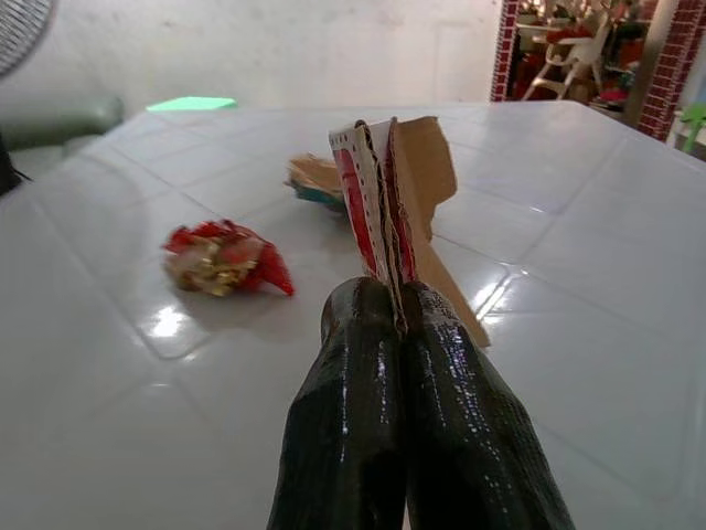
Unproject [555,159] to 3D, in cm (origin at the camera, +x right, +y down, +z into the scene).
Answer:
(23.5, -12.5, 52.7)

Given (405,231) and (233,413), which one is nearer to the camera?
(405,231)

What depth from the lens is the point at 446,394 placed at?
0.064 meters

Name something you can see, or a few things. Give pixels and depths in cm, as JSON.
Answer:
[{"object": "carton", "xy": [393, 188], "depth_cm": 11.2}]

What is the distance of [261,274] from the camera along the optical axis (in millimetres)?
284

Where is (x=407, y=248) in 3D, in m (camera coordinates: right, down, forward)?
(0.012, -0.004, 0.108)

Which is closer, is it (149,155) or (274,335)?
(274,335)

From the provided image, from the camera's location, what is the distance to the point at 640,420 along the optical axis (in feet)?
0.664

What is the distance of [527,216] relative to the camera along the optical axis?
391 mm

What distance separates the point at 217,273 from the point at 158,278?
2.41 inches

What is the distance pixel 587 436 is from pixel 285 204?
307mm

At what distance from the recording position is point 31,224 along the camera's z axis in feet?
1.291

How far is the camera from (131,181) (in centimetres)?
48.2

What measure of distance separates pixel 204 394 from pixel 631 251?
0.316 m

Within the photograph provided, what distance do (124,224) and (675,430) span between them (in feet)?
1.341

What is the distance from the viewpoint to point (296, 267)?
1.043 feet

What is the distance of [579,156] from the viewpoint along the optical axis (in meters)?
0.540

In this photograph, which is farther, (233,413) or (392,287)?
(233,413)
